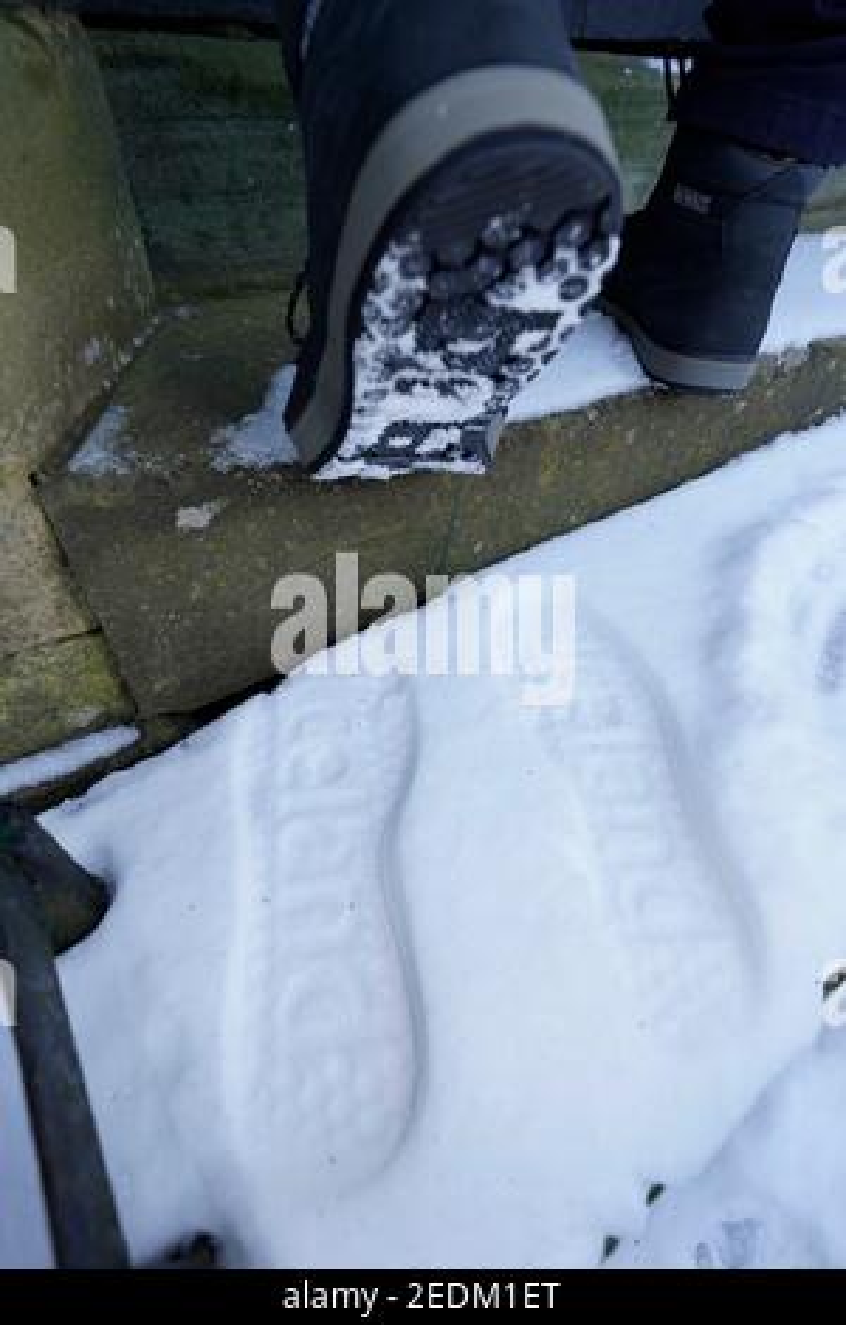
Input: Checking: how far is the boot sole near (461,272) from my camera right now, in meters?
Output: 0.49
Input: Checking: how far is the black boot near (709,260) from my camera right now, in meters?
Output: 0.73
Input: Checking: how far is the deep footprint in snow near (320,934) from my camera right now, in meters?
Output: 0.63
